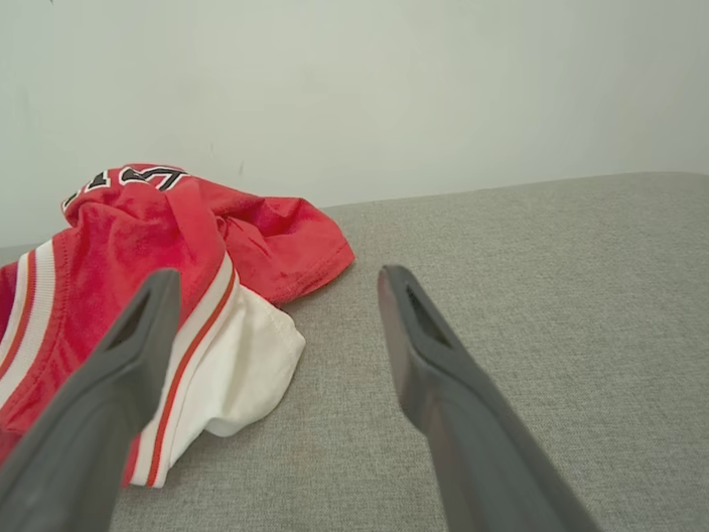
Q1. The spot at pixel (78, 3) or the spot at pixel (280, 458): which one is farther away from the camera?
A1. The spot at pixel (78, 3).

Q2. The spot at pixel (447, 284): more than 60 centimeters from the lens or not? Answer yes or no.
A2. No.

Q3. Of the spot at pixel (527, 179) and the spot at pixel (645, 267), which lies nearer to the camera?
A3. The spot at pixel (645, 267), by the look of it.

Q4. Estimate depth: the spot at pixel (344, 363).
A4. The spot at pixel (344, 363) sits about 27.5 centimeters away.

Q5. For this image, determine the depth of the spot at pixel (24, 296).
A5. 20.6 centimeters.

